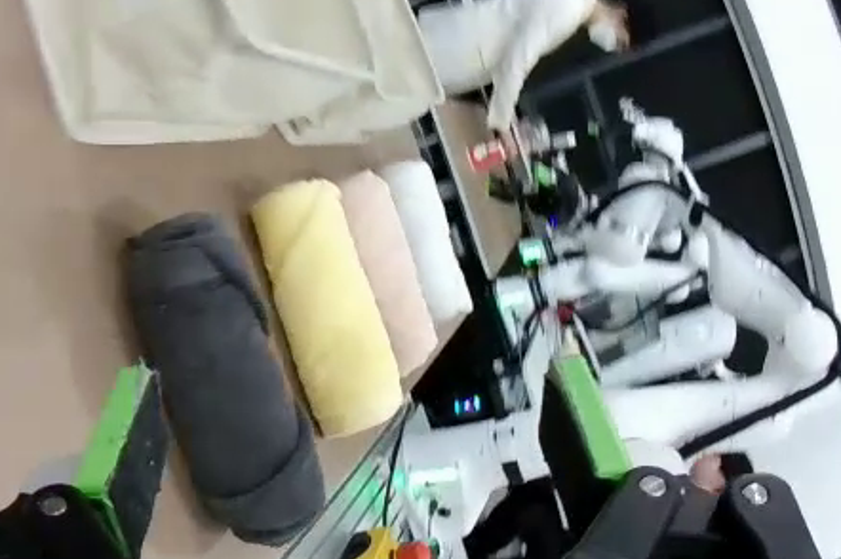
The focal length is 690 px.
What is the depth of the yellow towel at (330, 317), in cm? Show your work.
Physical span ~ 20.8 cm
Opposite edges: (287, 187), (367, 427)
Span in pixels = sqrt((367 - 287)**2 + (427 - 187)**2) = 253 px
Distance from the camera = focal length * physical span / span in pixels = 690 * 20.8 / 253 = 56.7 cm
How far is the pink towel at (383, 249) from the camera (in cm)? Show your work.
Physical span ~ 20.7 cm
Opposite edges: (357, 175), (422, 362)
Span in pixels = sqrt((422 - 357)**2 + (362 - 175)**2) = 198 px
Distance from the camera = focal length * physical span / span in pixels = 690 * 20.7 / 198 = 72.1 cm
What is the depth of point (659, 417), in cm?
87.8
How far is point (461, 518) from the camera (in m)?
1.02
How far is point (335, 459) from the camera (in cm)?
57.6
